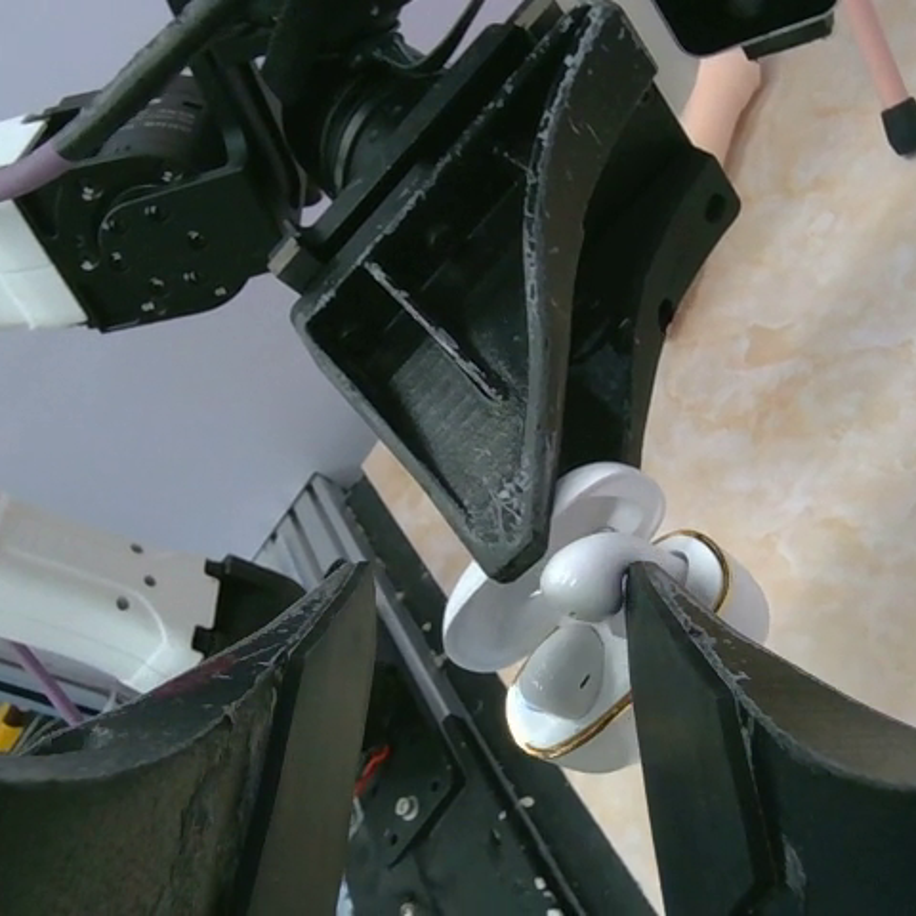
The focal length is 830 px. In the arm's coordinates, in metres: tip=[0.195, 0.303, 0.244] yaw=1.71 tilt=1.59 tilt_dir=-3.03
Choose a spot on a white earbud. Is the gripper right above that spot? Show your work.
White earbud: at (581, 581)
Going straight down, the gripper lands at: (514, 585)
Gap right in the picture ≈ 0.011 m
Gap up in the picture ≈ -0.002 m
Picture right, in the arm's axes = (cos(yaw), sin(yaw)) = (cos(1.71), sin(1.71)) = (-0.139, 0.990)
Picture up, in the arm's axes = (-sin(yaw), cos(yaw)) = (-0.990, -0.139)
Move = gap right * picture right + gap up * picture up = 0.011 * (-0.139, 0.990) + (-0.002) * (-0.990, -0.139) = (0.000, 0.011) m
New position = tip + move = (0.195, 0.303) + (0.000, 0.011) = (0.195, 0.314) m
Distance to move = sqrt(0.000^2 + 0.011^2) = 0.011 m
Lined up (within 0.02 m)? 0.011 < 0.02, so yes
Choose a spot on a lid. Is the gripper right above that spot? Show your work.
Lid: at (609, 497)
Going straight down, the gripper lands at: (514, 585)
Gap right in the picture ≈ 0.018 m
Gap up in the picture ≈ 0.016 m
Picture right, in the arm's axes = (cos(yaw), sin(yaw)) = (cos(1.71), sin(1.71)) = (-0.139, 0.990)
Picture up, in the arm's axes = (-sin(yaw), cos(yaw)) = (-0.990, -0.139)
Move = gap right * picture right + gap up * picture up = 0.018 * (-0.139, 0.990) + 0.016 * (-0.990, -0.139) = (-0.018, 0.016) m
New position = tip + move = (0.195, 0.303) + (-0.018, 0.016) = (0.177, 0.319) m
Distance to move = sqrt((-0.018)^2 + 0.016^2) = 0.024 m
Lined up (within 0.02 m)? 0.024 >= 0.02, so no
